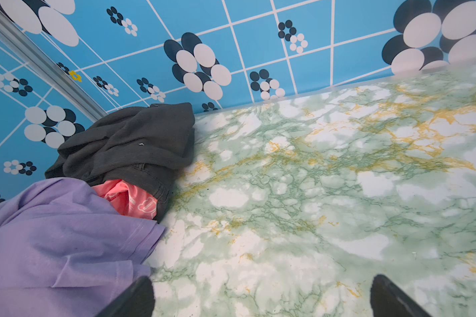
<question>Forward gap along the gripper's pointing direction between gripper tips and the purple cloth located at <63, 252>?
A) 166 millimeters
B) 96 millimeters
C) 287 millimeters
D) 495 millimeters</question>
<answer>A) 166 millimeters</answer>
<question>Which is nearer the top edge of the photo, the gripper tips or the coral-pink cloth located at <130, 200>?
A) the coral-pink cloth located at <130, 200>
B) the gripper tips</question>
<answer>A) the coral-pink cloth located at <130, 200></answer>
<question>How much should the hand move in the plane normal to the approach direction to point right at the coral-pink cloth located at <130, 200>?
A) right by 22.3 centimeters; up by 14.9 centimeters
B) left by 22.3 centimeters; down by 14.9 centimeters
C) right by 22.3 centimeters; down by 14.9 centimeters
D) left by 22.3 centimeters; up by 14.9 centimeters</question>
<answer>B) left by 22.3 centimeters; down by 14.9 centimeters</answer>
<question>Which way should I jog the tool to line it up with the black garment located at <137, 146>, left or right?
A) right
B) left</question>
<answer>B) left</answer>
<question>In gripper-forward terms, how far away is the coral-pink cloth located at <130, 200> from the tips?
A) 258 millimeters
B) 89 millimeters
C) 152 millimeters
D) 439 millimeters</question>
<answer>A) 258 millimeters</answer>
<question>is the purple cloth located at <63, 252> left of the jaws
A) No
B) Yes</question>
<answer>B) Yes</answer>
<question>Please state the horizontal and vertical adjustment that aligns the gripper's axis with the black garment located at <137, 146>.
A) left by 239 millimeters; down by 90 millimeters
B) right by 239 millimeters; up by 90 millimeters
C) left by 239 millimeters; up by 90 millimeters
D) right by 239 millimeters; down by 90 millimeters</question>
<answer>A) left by 239 millimeters; down by 90 millimeters</answer>
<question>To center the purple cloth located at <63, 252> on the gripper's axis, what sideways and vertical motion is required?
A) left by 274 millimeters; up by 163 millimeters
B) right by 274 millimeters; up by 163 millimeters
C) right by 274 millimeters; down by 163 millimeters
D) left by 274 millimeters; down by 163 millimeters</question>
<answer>D) left by 274 millimeters; down by 163 millimeters</answer>
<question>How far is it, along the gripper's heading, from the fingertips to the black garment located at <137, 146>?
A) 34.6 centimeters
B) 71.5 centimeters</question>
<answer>A) 34.6 centimeters</answer>
